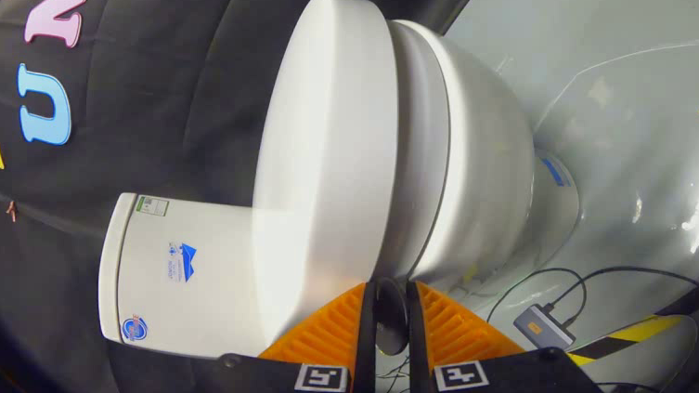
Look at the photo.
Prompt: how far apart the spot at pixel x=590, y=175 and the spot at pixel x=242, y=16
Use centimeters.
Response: 83.0 centimeters

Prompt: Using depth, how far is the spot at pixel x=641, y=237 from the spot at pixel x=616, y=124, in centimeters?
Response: 18.9 centimeters

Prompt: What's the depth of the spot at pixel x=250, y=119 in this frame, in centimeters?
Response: 85.6 centimeters

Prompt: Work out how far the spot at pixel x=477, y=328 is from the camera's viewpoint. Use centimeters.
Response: 9.8 centimeters

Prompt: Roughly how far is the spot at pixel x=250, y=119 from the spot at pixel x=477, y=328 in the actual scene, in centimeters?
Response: 89.3 centimeters

